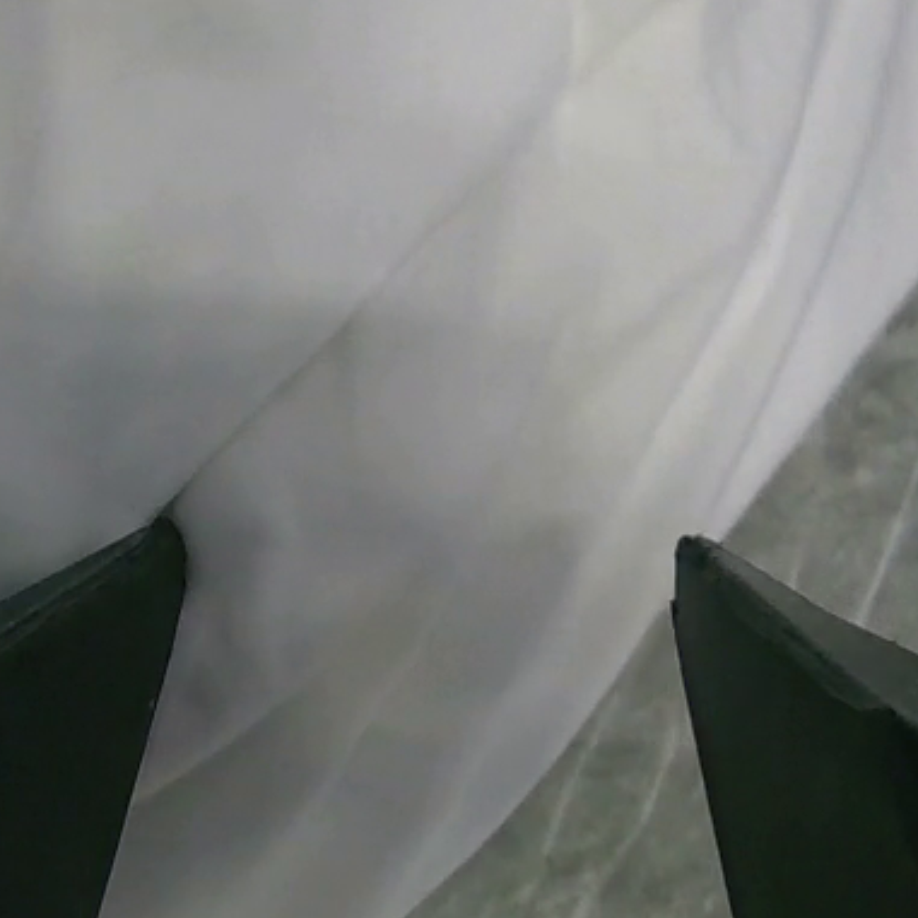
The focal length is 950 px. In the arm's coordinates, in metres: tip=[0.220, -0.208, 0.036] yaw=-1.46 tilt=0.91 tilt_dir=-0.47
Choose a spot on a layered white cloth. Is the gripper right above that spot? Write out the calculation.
Layered white cloth: pixel (427, 218)
Going straight down, the gripper lands at: (346, 522)
Offset right in the image ≈ 0.015 m
Offset up in the image ≈ 0.054 m
Image right, in the arm's axes = (cos(yaw), sin(yaw)) = (cos(-1.46), sin(-1.46)) = (0.111, -0.994)
Image up, in the arm's axes = (-sin(yaw), cos(yaw)) = (0.994, 0.111)
Move = offset right × image right + offset up × image up = 0.015 × (0.111, -0.994) + 0.054 × (0.994, 0.111) = (0.055, -0.009) m
New position = tip + move = (0.220, -0.208) + (0.055, -0.009) = (0.275, -0.217) m
Distance to move = √(0.055² + (-0.009)²) = 0.056 m
Lined up (within 0.02 m)? 0.056 ≥ 0.02, so no
